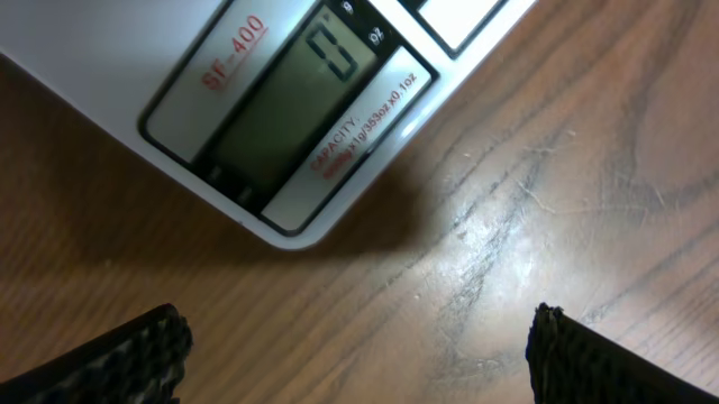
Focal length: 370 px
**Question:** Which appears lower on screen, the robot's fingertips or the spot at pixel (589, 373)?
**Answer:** the spot at pixel (589, 373)

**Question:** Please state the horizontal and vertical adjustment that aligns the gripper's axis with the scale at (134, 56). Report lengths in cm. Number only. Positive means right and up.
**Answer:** [-5.9, 6.5]

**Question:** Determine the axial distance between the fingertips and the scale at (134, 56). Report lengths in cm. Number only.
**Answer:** 3.1

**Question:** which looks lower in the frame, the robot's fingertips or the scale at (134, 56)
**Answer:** the robot's fingertips

